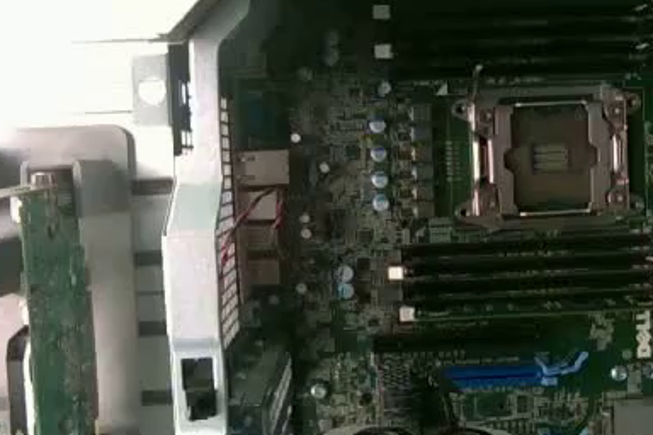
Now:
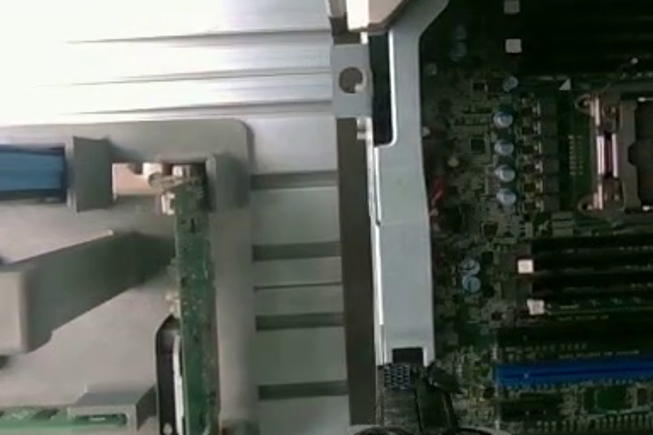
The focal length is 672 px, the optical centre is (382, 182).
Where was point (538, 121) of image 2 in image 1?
[412, 127]
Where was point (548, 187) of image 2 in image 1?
[424, 193]
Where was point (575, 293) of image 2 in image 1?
[452, 299]
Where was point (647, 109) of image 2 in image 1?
[524, 114]
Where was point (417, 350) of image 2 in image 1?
[207, 361]
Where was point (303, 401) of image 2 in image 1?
hidden
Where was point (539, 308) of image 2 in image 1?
[410, 315]
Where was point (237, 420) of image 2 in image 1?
[118, 425]
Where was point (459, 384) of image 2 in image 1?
[336, 391]
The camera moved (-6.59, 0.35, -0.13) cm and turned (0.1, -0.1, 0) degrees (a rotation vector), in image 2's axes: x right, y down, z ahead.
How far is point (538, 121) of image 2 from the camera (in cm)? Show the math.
Same point in image 1: (412, 127)
Lens distortion: small
Without the rotation = (412, 127) rotated by (-0.1, 0.1, 0) degrees = (413, 128)
Disparity in x = 413 - 538 = -125 px
Pixels from centre = 413 - 382 = 31 px
Depth = (focal length × move right - pixels from centre × move ahead) / disparity = (672 × (-6.59) - 31 × (-0.13)) / (-125) = (-4428.48 - (-4.03)) / (-125) = -4424.45 / (-125) = 35.4 cm
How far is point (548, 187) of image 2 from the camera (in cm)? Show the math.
Same point in image 1: (424, 193)
Lens distortion: small
Without the rotation = (424, 193) rotated by (-0.1, 0.1, 0) degrees = (425, 194)
Disparity in x = 425 - 548 = -123 px
Pixels from centre = 425 - 382 = 43 px
Depth = (focal length × move right - pixels from centre × move ahead) / disparity = (672 × (-6.59) - 43 × (-0.13)) / (-123) = (-4428.48 - (-5.59)) / (-123) = -4422.89 / (-123) = 36.0 cm
